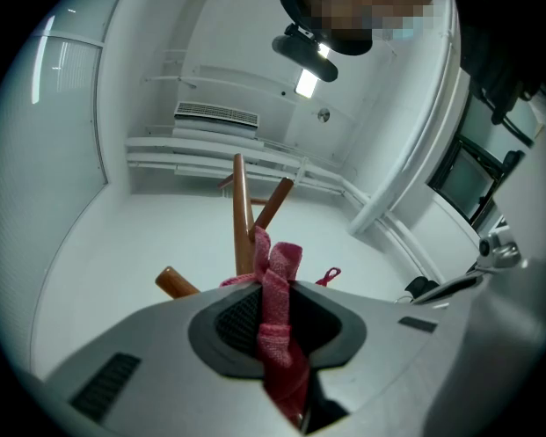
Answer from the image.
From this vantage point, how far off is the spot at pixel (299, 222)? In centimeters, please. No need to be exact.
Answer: 136 cm
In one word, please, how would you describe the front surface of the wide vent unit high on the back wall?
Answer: Slatted
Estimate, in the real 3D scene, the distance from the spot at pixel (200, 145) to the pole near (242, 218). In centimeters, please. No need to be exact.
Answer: 113 cm
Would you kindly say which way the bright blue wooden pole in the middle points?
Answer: It's brown, and points upward.
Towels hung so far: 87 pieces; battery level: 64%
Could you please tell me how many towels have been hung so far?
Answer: So far, 87 towels have been hung.
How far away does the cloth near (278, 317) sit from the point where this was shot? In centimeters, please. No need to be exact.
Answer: 9 cm
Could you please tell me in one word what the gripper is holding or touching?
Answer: Cloth
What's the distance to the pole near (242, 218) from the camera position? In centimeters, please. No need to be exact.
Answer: 18 cm
